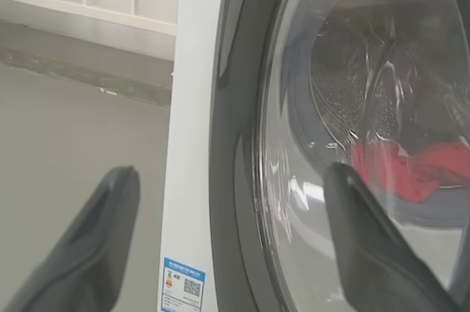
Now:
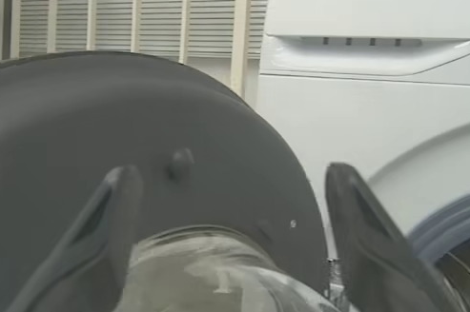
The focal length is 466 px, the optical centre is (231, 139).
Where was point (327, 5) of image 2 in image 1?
out of view
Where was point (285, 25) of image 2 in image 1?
out of view
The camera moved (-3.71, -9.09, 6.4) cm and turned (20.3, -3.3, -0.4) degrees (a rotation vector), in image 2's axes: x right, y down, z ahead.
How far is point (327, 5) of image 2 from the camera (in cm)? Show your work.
Same point in image 1: out of view, so can't triangulate
Depth ≈ 45.1 cm
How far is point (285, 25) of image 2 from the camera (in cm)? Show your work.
Same point in image 1: out of view, so can't triangulate
Depth ≈ 46.4 cm
